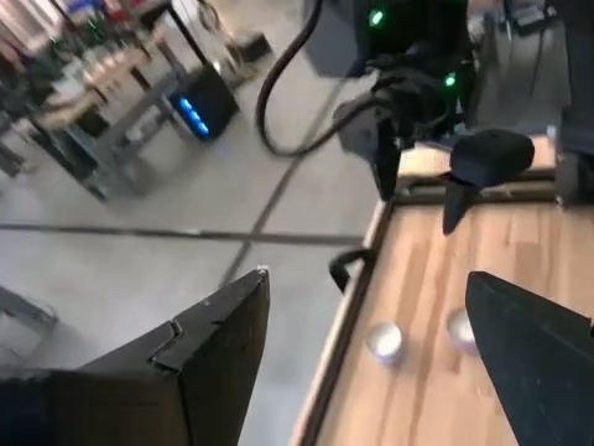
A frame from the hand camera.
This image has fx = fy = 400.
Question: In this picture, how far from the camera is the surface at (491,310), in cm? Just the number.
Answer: 8.8

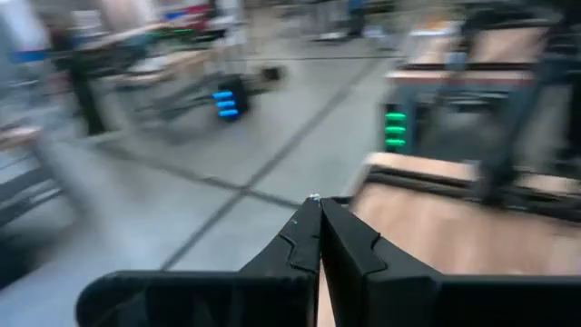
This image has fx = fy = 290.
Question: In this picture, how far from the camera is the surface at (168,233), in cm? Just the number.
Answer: 229.4

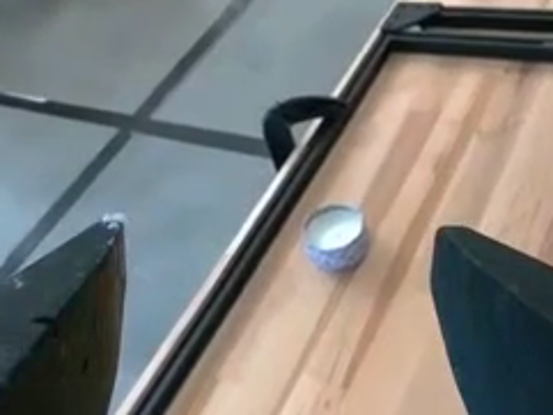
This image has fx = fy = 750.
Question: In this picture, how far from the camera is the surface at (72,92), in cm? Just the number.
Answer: 285.9

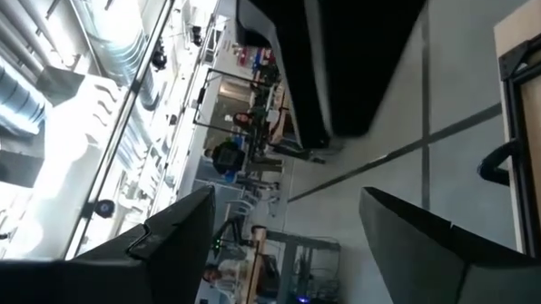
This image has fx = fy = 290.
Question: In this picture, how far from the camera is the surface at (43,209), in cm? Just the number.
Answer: 219.4

